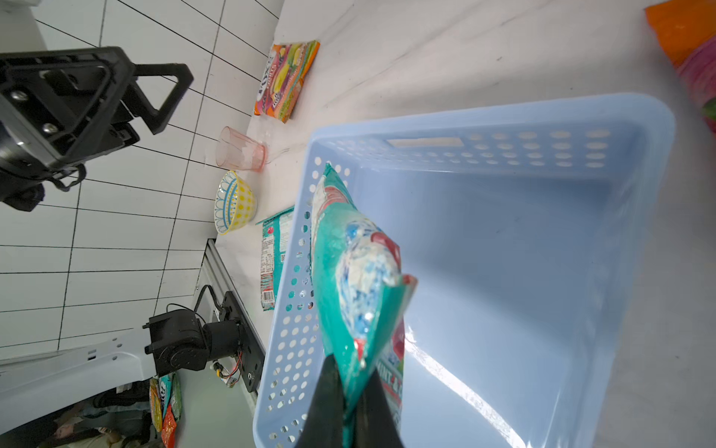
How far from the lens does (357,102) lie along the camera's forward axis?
0.347 m

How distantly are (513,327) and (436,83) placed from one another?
23.0 centimetres

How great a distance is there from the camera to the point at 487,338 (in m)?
0.206

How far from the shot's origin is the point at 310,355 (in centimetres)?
32.5

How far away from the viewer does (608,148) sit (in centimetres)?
13.5

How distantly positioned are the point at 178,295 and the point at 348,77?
68.9 cm

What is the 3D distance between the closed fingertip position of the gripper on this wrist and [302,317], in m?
0.226

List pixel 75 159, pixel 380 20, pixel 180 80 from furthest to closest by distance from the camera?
pixel 380 20 → pixel 180 80 → pixel 75 159

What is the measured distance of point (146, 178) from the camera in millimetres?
550

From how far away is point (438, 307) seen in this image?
235 mm

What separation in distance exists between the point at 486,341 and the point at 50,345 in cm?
84.6

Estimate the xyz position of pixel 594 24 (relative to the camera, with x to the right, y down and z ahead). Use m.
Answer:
(0.181, -0.136, 0.182)

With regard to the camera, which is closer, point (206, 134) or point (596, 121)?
point (596, 121)

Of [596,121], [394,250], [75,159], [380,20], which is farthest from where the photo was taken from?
[380,20]

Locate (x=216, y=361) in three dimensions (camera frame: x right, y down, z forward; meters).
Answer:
(-0.275, 0.270, 0.526)

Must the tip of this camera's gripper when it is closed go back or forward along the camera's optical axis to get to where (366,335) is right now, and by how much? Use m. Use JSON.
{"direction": "back", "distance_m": 0.027}

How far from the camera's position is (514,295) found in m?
0.197

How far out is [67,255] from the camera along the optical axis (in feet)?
1.665

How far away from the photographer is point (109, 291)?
1.906ft

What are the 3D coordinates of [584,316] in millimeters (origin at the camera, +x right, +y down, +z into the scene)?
(160, 58, 168)

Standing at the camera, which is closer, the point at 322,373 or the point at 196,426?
the point at 322,373

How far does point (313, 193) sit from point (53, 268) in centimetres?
60.1

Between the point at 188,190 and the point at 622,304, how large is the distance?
0.726 m

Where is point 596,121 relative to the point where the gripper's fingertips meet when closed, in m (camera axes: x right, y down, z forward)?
(0.116, -0.095, 0.022)

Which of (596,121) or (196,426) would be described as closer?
(596,121)

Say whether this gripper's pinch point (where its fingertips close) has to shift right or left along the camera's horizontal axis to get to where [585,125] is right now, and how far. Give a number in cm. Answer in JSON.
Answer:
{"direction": "right", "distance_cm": 11.5}

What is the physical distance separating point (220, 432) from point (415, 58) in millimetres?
705
